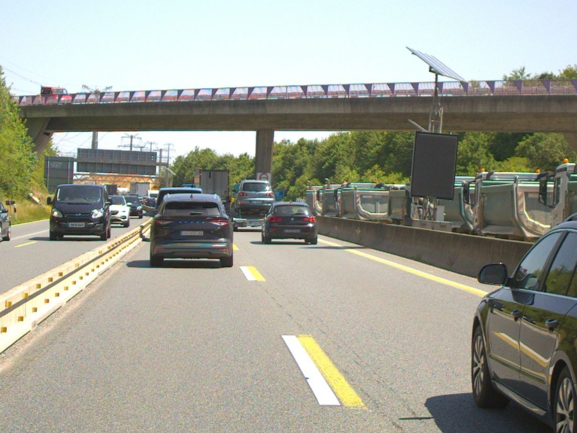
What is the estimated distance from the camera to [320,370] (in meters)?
14.2

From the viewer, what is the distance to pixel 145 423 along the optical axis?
1079 cm

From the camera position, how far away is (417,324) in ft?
64.5

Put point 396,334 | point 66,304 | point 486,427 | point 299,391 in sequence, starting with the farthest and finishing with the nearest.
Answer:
point 66,304, point 396,334, point 299,391, point 486,427

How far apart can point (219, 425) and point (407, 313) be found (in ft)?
36.3

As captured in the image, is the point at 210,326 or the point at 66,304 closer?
the point at 210,326

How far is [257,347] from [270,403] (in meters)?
4.45

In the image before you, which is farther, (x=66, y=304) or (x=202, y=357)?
(x=66, y=304)

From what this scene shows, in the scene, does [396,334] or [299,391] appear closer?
[299,391]

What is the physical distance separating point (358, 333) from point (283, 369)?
4083 mm

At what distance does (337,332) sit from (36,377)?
562cm

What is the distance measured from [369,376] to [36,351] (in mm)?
3606

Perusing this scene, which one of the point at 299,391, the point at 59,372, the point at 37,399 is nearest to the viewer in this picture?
the point at 37,399

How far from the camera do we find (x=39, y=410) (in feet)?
36.9

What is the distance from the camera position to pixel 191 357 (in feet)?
50.0

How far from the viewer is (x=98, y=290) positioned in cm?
2533

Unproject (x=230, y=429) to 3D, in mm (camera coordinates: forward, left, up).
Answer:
(10477, 378, -1379)

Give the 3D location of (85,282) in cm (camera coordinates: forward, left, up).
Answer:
(2412, 306, -100)

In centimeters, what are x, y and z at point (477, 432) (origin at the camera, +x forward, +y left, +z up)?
(1061, -124, -141)

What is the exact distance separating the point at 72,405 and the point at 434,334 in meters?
7.44

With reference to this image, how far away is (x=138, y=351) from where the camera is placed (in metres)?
15.6

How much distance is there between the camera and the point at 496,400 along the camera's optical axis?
11.4 meters

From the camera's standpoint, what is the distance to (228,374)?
45.8 feet
